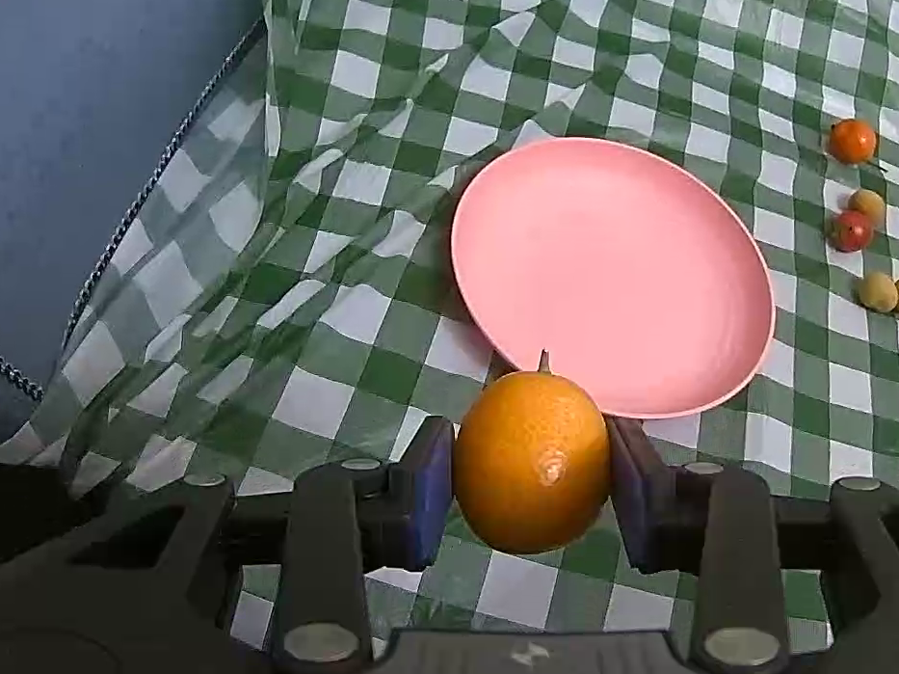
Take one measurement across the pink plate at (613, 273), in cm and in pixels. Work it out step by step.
Real span ≈ 19.8 cm
Opposite edges: (460, 198), (765, 351)
Apparent span = √((765 - 460)² + (351 - 198)²) = 341 px
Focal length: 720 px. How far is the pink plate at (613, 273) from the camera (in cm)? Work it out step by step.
Distance = focal length · real span / apparent span = 720 · 19.8 / 341 = 41.8 cm
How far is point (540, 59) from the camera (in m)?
0.531
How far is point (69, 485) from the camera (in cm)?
26.2
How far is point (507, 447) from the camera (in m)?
0.128
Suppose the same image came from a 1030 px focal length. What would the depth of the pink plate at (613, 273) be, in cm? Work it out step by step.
Distance = focal length · real span / apparent span = 1030 · 19.8 / 341 = 59.8 cm
